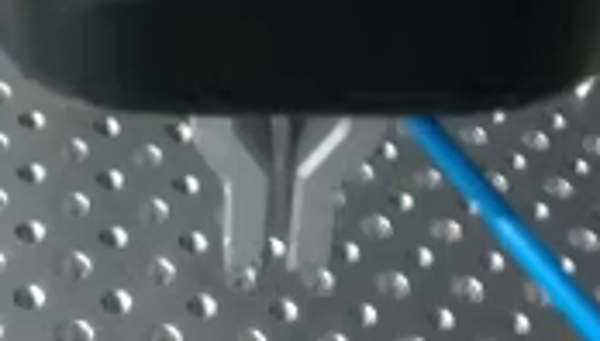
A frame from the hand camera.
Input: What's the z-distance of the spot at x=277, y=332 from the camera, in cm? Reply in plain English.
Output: The camera sees the spot at x=277, y=332 at a depth of 24.3 centimetres.
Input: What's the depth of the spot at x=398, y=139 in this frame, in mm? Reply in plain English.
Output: The spot at x=398, y=139 lies at roughly 306 millimetres from the camera.
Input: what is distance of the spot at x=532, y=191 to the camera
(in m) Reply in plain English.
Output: Seen from the camera, the spot at x=532, y=191 lies at a depth of 0.305 metres.
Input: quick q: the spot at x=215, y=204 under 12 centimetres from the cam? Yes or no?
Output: no
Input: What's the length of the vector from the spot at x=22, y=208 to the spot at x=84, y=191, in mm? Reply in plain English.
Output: Measured in 3D, the distance from the spot at x=22, y=208 to the spot at x=84, y=191 is 17 millimetres.
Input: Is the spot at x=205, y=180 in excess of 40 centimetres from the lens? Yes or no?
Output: no
